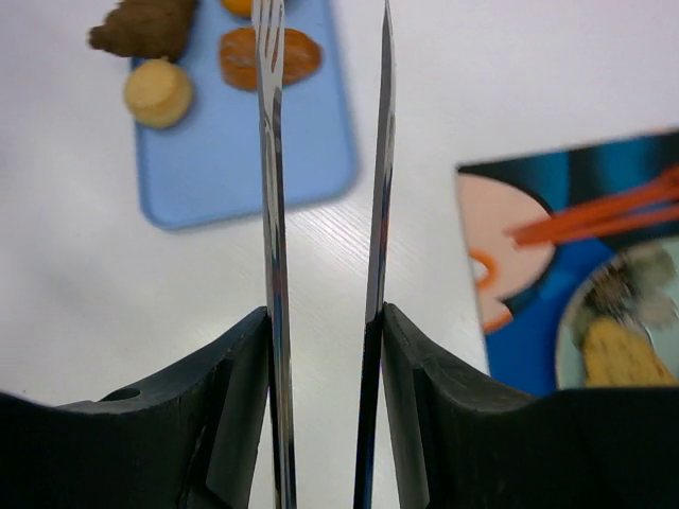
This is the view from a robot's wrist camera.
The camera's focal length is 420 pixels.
Q: You're trying to reach the round bun near [159, 87]. Move left or right? Answer in a sentence.
A: The answer is left.
Q: Distance of the blue placemat near [198, 164] from the gripper fingertips? Tell me briefly.
A: Close to 32.4 cm.
Q: Tell me the distance between the camera and the round bun near [159, 87]. Tell me briefly.
A: About 39.7 cm.
